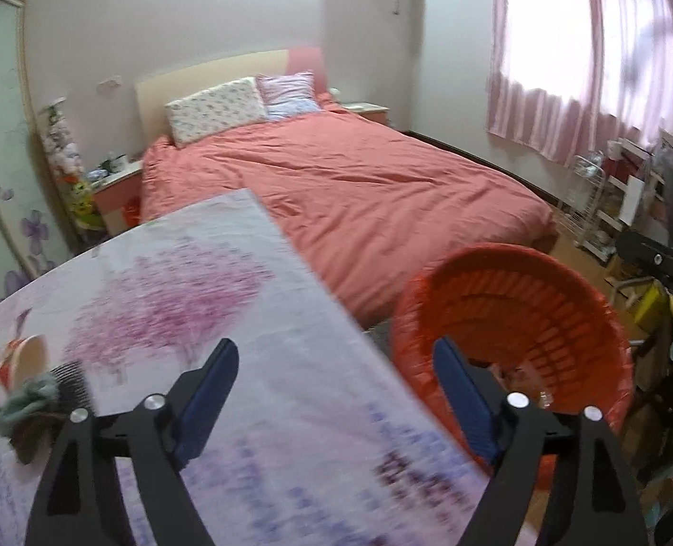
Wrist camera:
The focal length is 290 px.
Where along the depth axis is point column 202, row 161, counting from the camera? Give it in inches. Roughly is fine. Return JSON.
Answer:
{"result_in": 52}
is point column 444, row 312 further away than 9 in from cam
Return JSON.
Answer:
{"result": true}
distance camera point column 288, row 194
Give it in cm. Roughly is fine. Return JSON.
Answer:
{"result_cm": 98}
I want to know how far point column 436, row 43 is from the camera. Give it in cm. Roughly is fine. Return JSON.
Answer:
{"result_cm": 207}
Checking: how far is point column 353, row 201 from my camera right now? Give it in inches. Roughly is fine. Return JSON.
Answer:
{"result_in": 36}
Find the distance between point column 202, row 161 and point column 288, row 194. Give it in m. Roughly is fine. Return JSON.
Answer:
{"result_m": 0.71}
